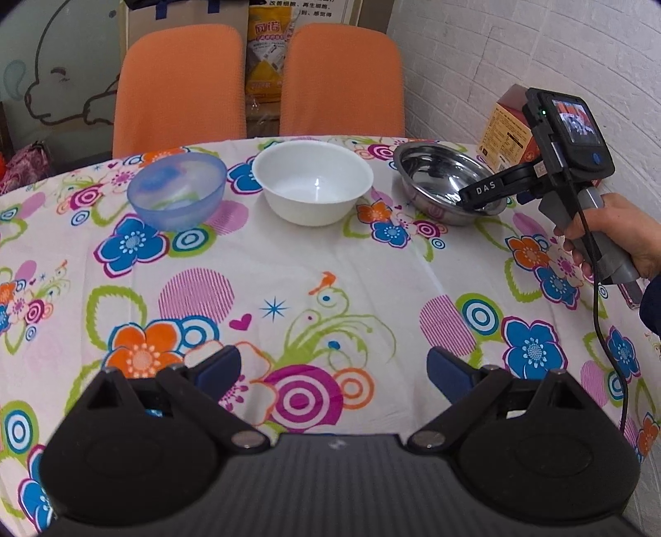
Q1. Given the spot at pixel (282,34) and the spot at pixel (174,160), return the one closer to the camera.
A1. The spot at pixel (174,160).

Q2. depth from camera for the spot at pixel (315,15)
(Unit: mm)
A2. Around 891 mm.

Q3. How big is the depth gap between the spot at pixel (388,124) and the spot at pixel (184,148)? (Unit: mm)
A3. Around 481 mm.

Q4. Judging from the image, how far is the spot at pixel (184,148) from the spot at pixel (174,160)? (Unit: mm)
A4. Around 107 mm.

Q5. Depth to the spot at pixel (246,318), please. (Unit: mm)
A5. Around 218 mm.

Q6. what is distance of the spot at pixel (512,146) to the camera
(Unit: mm)
A6. Around 399 mm.

Q7. Tell me how far it is between the spot at pixel (246,318) and the spot at pixel (388,124). (Unit: mm)
A7. Around 808 mm.

